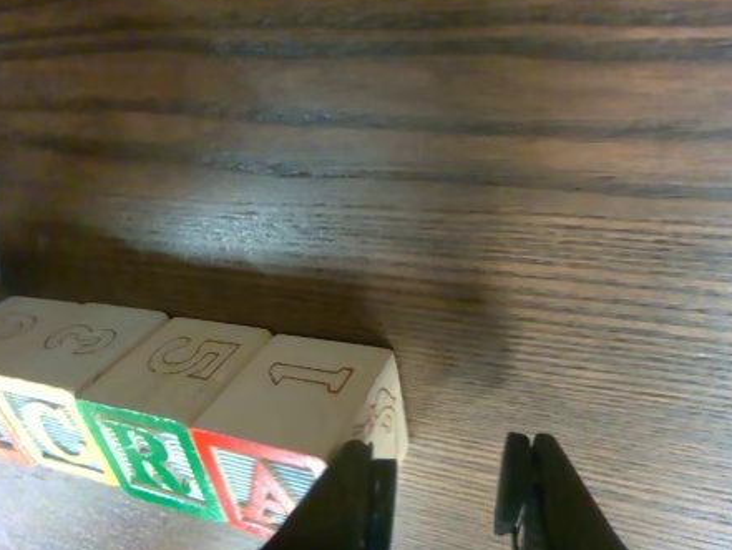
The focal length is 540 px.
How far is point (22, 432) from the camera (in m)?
0.12
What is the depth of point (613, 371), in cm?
9.9
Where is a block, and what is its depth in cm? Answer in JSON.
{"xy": [141, 406], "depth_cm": 10.3}
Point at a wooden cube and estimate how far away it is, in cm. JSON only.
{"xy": [42, 374], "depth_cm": 11.3}
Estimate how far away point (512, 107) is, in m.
0.08
